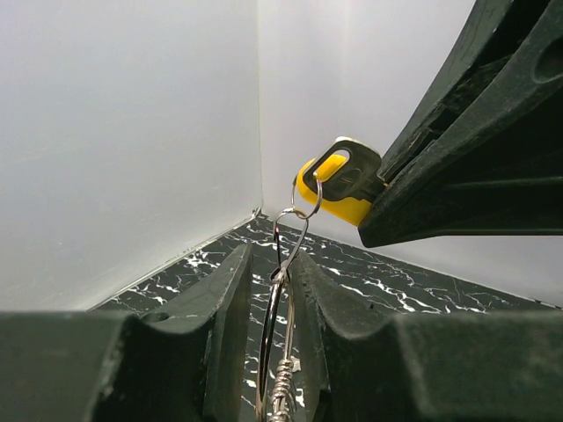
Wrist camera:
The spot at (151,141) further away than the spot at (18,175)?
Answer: yes
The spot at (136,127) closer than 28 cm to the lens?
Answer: no
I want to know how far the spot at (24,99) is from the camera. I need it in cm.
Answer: Close to 50.1 cm.
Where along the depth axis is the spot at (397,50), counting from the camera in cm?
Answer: Roughly 63.0 cm.
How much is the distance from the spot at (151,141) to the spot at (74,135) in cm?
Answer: ~14.7 cm
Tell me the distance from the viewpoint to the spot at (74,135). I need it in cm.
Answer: Close to 56.8 cm.
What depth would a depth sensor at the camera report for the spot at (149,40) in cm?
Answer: Roughly 62.0 cm.
